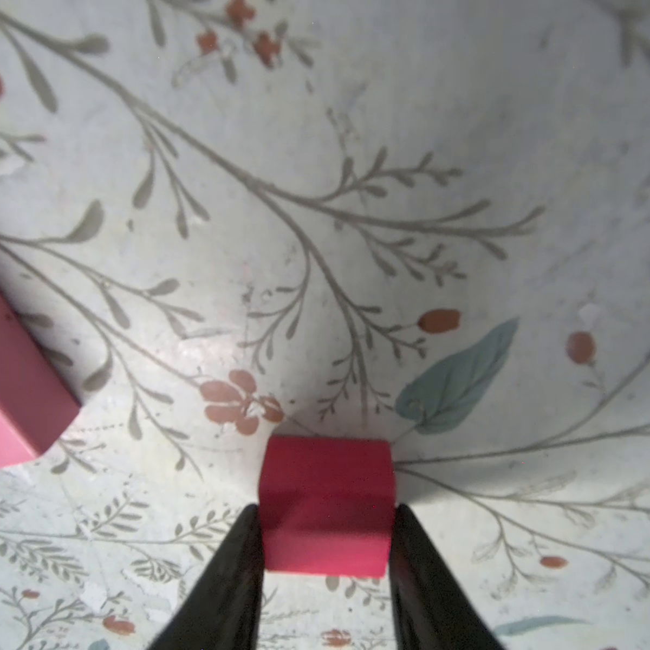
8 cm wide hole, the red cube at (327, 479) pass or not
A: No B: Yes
B
